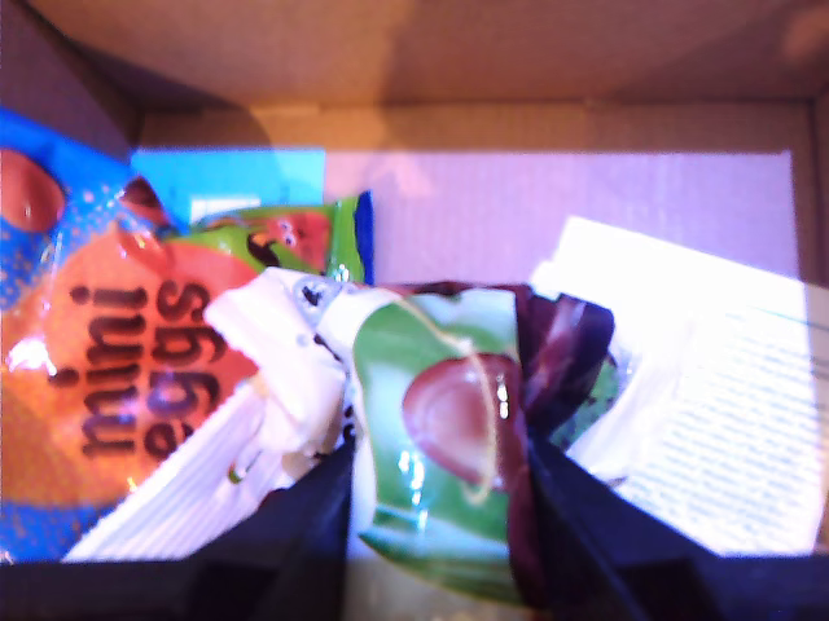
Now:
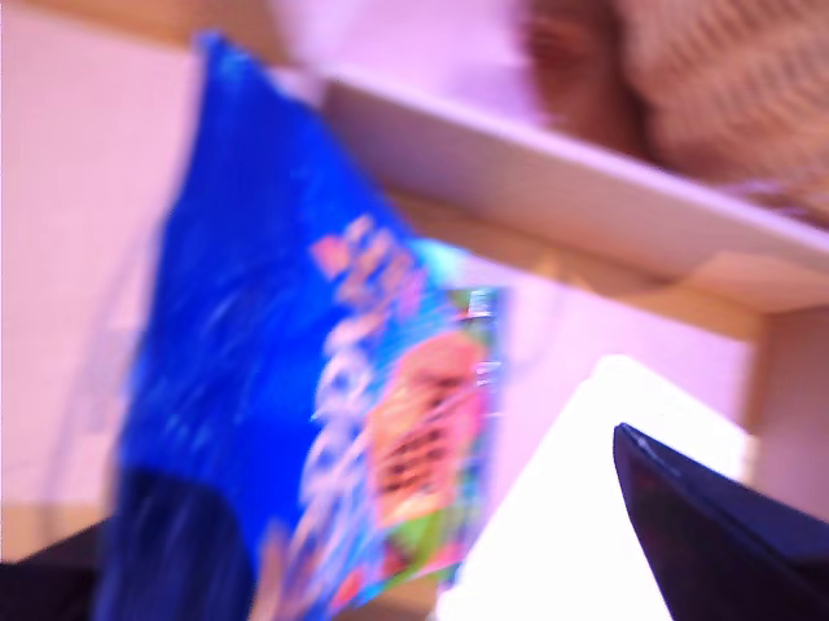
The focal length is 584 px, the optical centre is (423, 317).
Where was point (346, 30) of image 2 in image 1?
out of view
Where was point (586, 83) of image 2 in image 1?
out of view
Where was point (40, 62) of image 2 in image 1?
out of view
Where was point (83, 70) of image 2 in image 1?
out of view
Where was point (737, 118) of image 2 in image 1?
out of view
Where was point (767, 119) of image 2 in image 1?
out of view
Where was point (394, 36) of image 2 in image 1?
out of view
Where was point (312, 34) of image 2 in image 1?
out of view
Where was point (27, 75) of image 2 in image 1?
out of view
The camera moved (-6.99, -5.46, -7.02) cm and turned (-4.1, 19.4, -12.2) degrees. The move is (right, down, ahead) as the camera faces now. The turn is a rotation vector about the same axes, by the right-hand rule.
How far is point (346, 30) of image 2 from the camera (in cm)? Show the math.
In image 1: out of view, so can't triangulate
Depth by eye ≈ 23.2 cm
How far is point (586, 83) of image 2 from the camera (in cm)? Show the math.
In image 1: out of view, so can't triangulate
Depth by eye ≈ 24.9 cm
